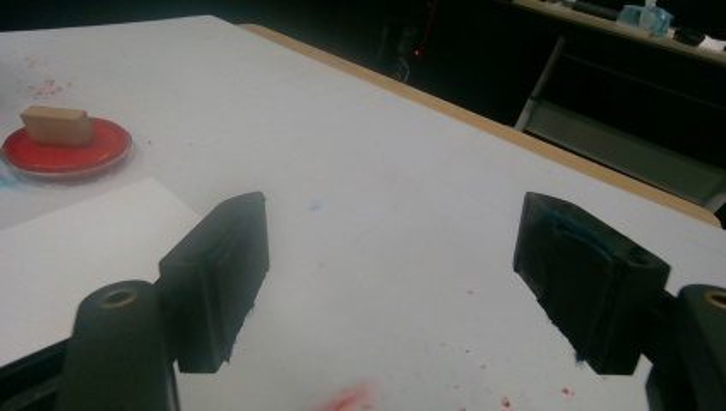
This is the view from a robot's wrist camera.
How long would a straight line from the spot at pixel (374, 312) to the spot at pixel (446, 343) be? (Unit: centimetres) Just the number.
4.5

distance from camera to the spot at pixel (639, 211)? (Unit: centimetres) Just the number.
37.9

Distance of the spot at pixel (446, 343) from the lens? (Unit: centimetres) Just the number.
21.4

Could you estimate how far the spot at pixel (442, 161) is from the camera? (Unit: centimetres) Just the number.
38.3

Along the viewing direction, how far away is the spot at pixel (374, 312)? (Unit: centimetres) Just the number.
22.2

